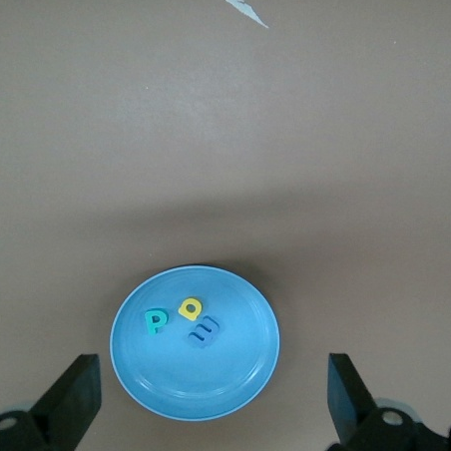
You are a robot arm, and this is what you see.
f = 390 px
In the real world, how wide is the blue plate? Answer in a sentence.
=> My estimate is 19.7 cm.
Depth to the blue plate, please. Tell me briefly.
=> 47.7 cm from the camera.
